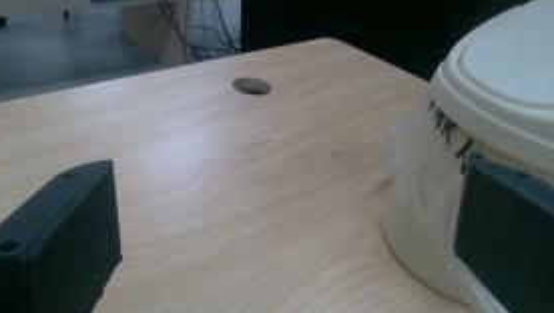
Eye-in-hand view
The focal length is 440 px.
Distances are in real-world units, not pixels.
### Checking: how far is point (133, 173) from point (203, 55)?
About 1.73 m

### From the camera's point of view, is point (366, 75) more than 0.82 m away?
Nope

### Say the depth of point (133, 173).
About 0.37 m

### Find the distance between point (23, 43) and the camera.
About 1.89 m

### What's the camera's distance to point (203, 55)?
About 2.01 m

